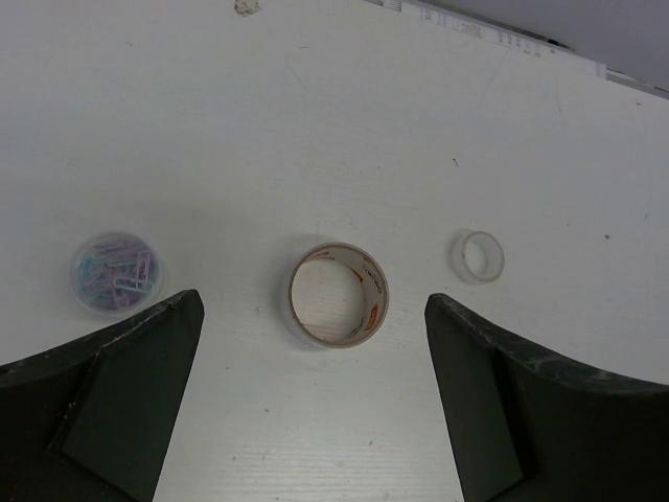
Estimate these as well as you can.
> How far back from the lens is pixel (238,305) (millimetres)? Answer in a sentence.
In camera coordinates, pixel (238,305) has a depth of 347 millimetres.
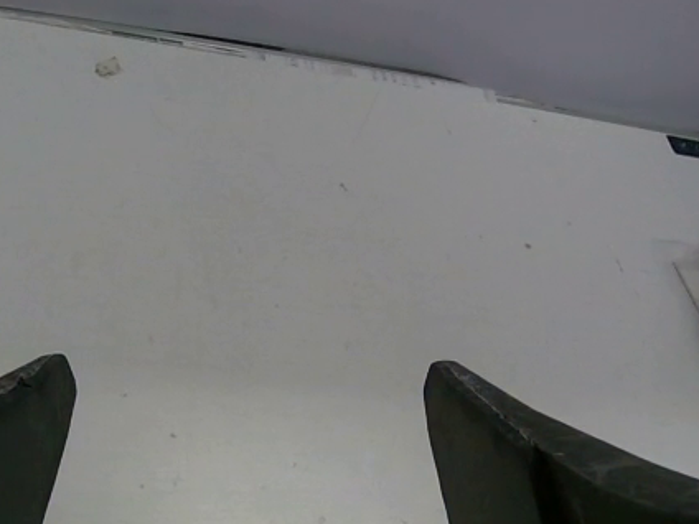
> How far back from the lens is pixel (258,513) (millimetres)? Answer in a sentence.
In camera coordinates, pixel (258,513) has a depth of 454 millimetres.
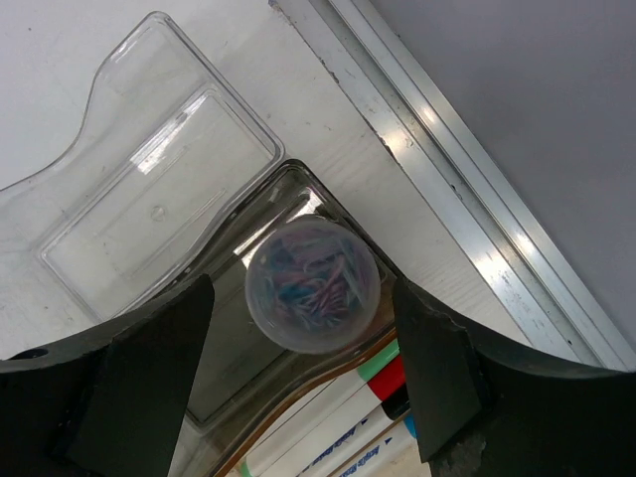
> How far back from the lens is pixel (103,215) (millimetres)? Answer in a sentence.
In camera coordinates, pixel (103,215) has a depth of 228 millimetres.
